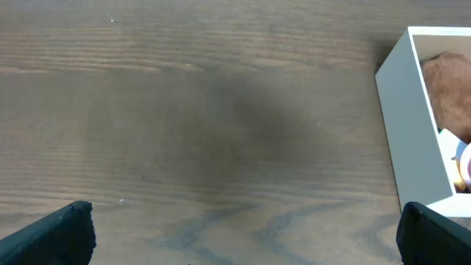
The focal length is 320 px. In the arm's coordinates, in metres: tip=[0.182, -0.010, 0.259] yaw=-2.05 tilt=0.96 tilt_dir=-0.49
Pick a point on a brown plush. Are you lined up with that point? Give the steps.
Brown plush: at (458, 79)
Going straight down, the gripper lands at: (236, 262)
Offset right in the picture ≈ 0.236 m
Offset up in the picture ≈ 0.172 m
Picture right, in the arm's axes = (cos(yaw), sin(yaw)) = (cos(-2.05), sin(-2.05)) = (-0.461, -0.887)
Picture up, in the arm's axes = (-sin(yaw), cos(yaw)) = (0.887, -0.461)
Move = offset right × picture right + offset up × picture up = 0.236 × (-0.461, -0.887) + 0.172 × (0.887, -0.461) = (0.044, -0.289) m
New position = tip + move = (0.182, -0.010) + (0.044, -0.289) = (0.226, -0.299) m
Length of the move = √(0.044² + (-0.289)²) = 0.292 m
Lined up (within 0.02 m)? 0.292 ≥ 0.02, so no
